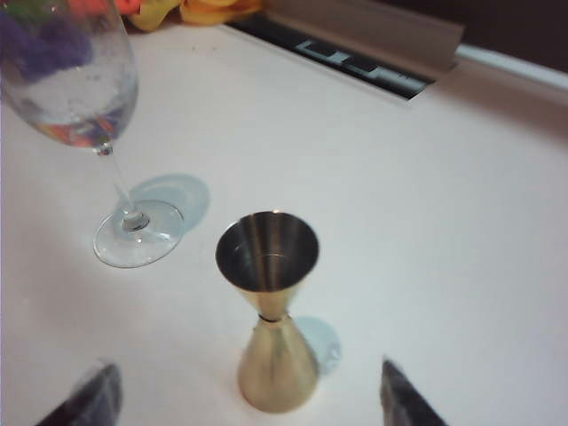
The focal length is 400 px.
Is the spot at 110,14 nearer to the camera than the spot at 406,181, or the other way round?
The spot at 110,14
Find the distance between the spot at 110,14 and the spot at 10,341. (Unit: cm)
~22.6 cm
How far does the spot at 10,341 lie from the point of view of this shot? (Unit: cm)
~27.8 cm
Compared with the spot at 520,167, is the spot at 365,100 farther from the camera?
Yes
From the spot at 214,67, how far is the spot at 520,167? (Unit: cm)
~39.1 cm
